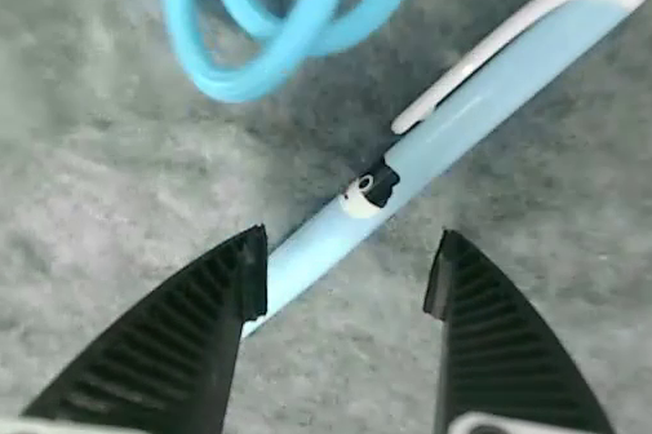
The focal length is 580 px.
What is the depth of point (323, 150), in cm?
12.7
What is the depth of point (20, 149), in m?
0.13
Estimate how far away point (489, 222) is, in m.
0.13
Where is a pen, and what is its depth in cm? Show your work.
Location: (462, 119)
Edge pixels: (426, 92), (472, 146)
Apparent span = sqrt((472 - 426)^2 + (146 - 92)^2) = 71 px
Real span: about 1.5 cm
Distance from the camera = focal length * real span / apparent span = 580 * 1.5 / 71 = 12.3 cm
